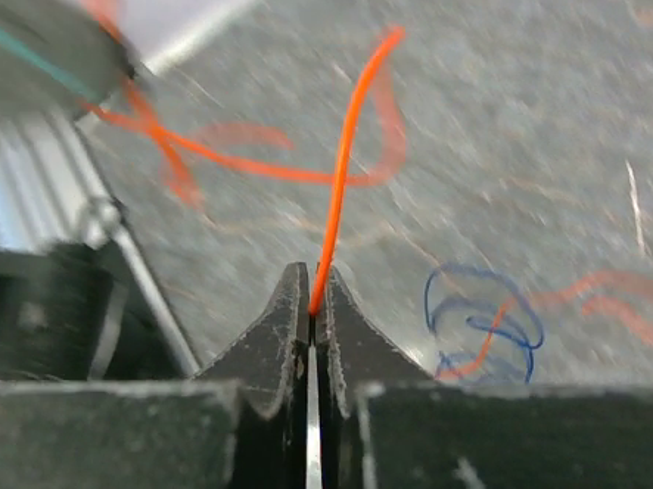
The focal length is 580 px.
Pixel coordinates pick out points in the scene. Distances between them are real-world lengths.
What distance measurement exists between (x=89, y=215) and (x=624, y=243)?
1.388ft

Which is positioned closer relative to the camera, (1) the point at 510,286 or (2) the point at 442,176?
(1) the point at 510,286

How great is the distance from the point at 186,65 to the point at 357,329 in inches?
19.58

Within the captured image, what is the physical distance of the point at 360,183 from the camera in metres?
0.450

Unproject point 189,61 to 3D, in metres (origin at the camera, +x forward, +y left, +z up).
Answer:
(0.543, 0.132, 0.177)

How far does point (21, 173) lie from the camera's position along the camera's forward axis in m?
0.538

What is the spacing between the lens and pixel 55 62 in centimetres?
10.4

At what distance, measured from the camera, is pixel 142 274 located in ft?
1.526

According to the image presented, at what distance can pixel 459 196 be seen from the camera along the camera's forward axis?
1.399 feet

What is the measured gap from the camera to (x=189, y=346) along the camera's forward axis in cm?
43.3

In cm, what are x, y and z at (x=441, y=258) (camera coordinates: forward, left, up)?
(41.3, -8.2, -1.0)

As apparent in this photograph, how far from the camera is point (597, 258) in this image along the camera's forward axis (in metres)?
0.387

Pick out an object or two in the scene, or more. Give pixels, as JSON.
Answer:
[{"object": "small blue cable coil", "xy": [487, 314]}, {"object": "orange cable", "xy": [348, 143]}]

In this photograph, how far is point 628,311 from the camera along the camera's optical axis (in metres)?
0.371

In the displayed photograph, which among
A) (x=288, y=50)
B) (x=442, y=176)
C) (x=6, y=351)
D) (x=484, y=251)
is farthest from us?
(x=288, y=50)

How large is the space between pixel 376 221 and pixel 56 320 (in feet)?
0.750

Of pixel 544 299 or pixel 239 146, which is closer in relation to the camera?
pixel 544 299

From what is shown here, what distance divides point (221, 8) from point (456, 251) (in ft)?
1.127
